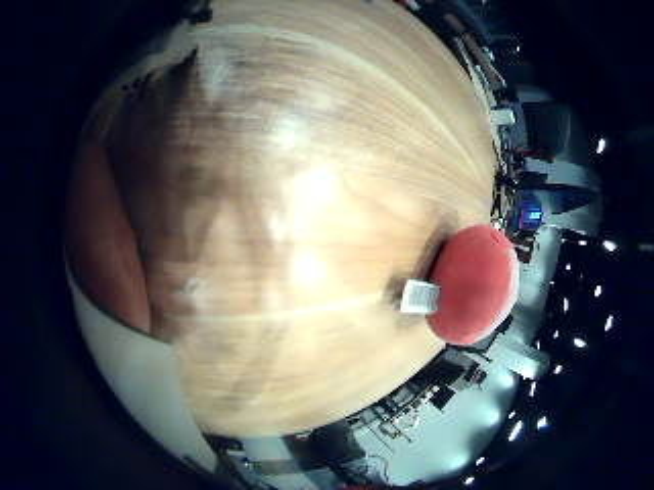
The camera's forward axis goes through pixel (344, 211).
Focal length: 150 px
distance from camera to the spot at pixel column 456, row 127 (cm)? 14.2 cm
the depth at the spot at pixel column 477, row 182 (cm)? 20.0 cm
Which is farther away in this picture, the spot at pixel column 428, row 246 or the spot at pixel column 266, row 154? the spot at pixel column 428, row 246
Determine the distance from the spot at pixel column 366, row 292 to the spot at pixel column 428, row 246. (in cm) 7.8 cm
